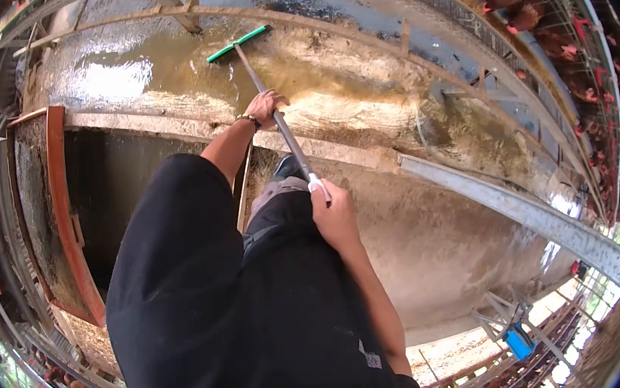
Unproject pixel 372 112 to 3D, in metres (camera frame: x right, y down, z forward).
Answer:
(0.371, -0.477, 1.290)

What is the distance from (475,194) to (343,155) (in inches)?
24.73

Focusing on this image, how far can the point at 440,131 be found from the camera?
1.365 metres

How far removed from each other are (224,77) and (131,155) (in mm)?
757

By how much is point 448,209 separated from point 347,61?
126.8 cm

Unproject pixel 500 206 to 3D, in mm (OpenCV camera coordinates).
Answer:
(578, 39, 532)

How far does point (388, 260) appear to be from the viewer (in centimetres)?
161.4

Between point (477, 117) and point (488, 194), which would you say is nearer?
point (488, 194)

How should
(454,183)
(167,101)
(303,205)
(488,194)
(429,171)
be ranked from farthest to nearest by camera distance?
(167,101) > (429,171) > (454,183) > (488,194) > (303,205)

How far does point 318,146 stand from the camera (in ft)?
3.488

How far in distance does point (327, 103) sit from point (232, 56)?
0.595 meters

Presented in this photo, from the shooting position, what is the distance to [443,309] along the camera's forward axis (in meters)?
1.855

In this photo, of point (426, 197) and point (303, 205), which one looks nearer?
point (303, 205)

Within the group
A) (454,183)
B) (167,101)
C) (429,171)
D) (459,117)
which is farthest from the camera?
(459,117)

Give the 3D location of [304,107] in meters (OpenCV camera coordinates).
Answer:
(-0.031, -0.479, 1.231)

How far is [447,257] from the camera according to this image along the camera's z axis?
1.646m

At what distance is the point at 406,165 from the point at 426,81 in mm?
680

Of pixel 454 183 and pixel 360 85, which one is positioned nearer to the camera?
pixel 454 183

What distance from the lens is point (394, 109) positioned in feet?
4.285

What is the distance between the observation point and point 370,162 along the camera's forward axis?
1140 millimetres

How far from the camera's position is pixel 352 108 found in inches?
49.73

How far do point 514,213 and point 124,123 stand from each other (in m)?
1.634

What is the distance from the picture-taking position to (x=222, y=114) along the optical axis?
1.148 metres
